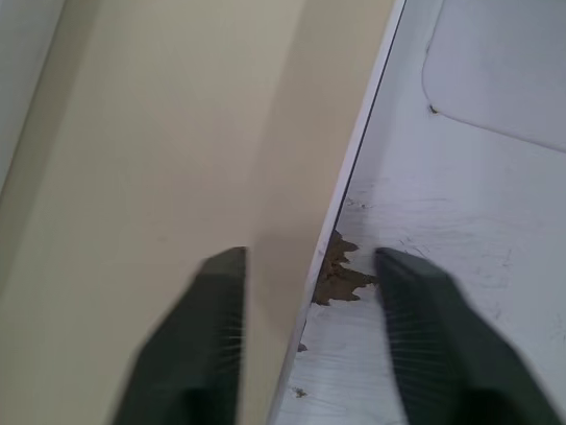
measured depth of the surface at column 303, row 410: 107mm
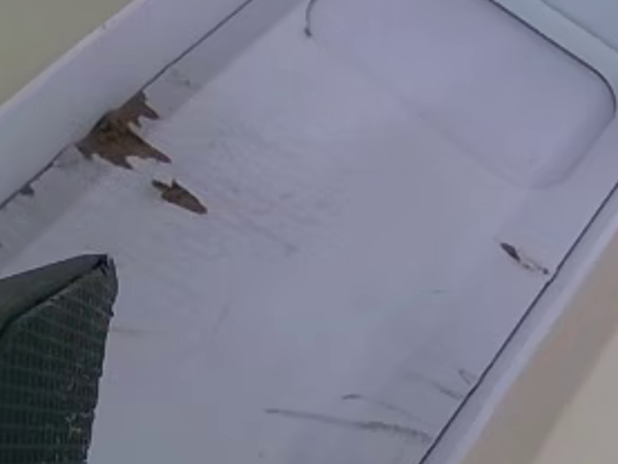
measured depth of the surface at column 514, row 313: 186mm
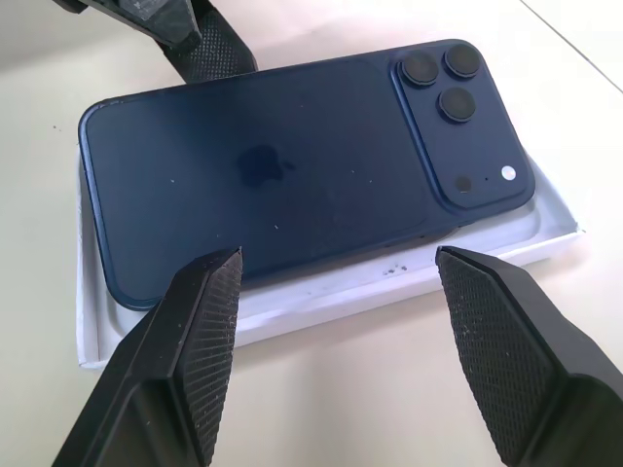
measured depth of the surface at column 227, row 186: 134mm
